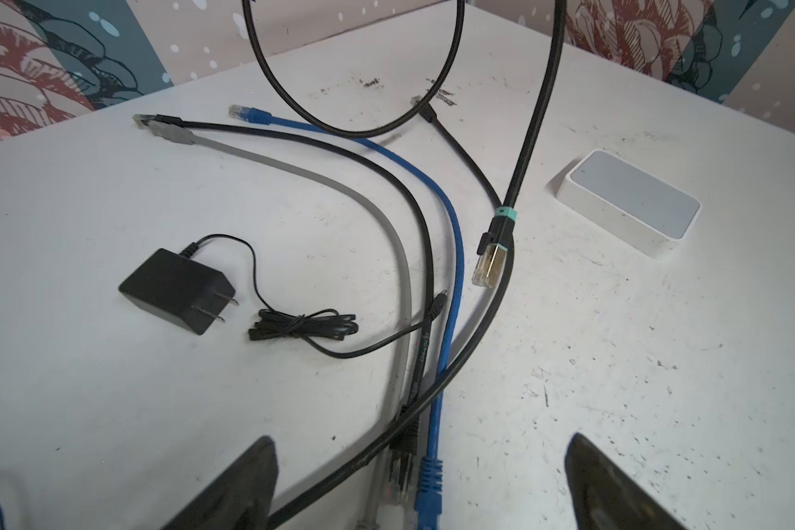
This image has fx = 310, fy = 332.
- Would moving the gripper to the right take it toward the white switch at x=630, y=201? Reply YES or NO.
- YES.
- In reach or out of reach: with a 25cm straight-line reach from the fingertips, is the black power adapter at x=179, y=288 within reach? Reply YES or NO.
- YES.
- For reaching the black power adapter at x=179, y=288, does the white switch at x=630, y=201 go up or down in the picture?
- Down.
